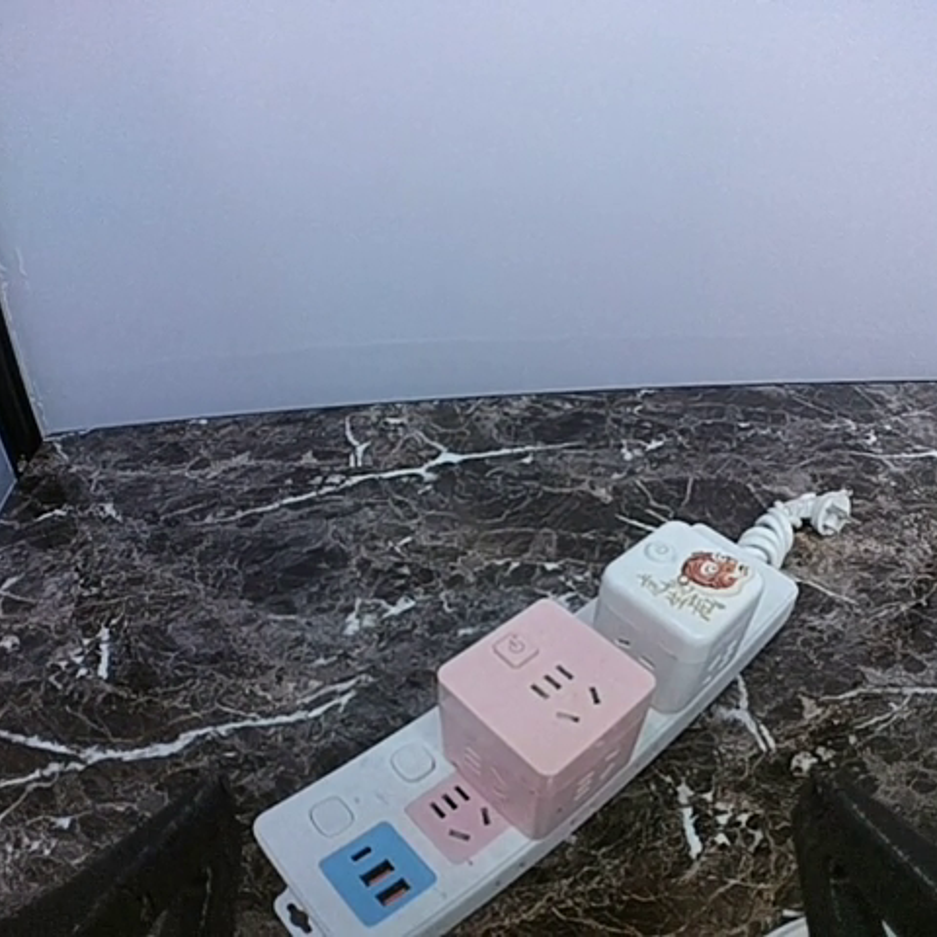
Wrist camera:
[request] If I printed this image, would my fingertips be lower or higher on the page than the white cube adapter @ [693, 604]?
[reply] In the image, the fingertips appear lower than the white cube adapter @ [693, 604].
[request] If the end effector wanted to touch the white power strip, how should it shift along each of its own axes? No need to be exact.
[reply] Go 69 millimeters left, 137 millimeters down and 89 millimeters forward.
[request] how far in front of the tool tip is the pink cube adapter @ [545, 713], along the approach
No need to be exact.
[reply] It's 104 millimeters.
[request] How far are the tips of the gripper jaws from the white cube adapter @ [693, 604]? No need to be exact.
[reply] My estimate: 184 millimeters.
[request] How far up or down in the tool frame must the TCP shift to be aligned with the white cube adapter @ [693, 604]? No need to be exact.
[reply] The TCP, moving up or down in the gripper's own frame to center on the white cube adapter @ [693, 604], needs to go 69 millimeters down.
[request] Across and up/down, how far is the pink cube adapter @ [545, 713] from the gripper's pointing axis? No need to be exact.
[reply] To center the pink cube adapter @ [545, 713] on the tool axis, the gripper moves 9 millimeters right and 78 millimeters down.
